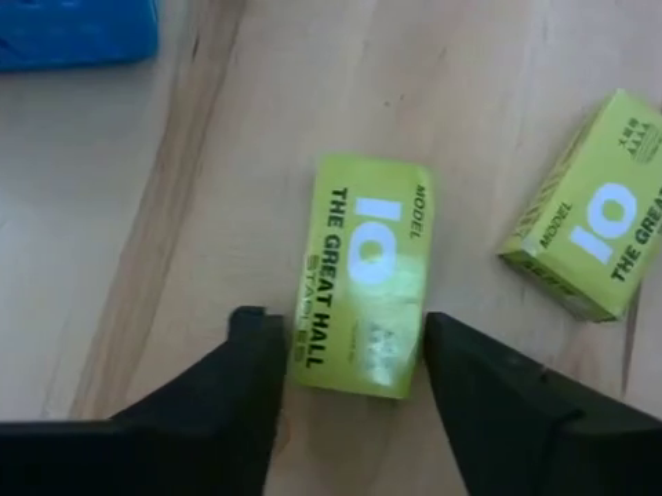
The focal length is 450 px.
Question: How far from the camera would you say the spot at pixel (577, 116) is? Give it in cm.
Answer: 12.4 cm.

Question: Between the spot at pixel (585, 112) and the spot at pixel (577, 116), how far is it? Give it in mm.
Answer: It's about 3 mm.

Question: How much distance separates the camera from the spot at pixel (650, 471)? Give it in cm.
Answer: Maybe 4.4 cm.

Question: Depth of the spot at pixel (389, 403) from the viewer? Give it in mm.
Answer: Approximately 105 mm.

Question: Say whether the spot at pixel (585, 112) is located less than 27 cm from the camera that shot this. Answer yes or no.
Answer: Yes

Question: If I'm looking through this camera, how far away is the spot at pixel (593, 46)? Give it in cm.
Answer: 12.9 cm.

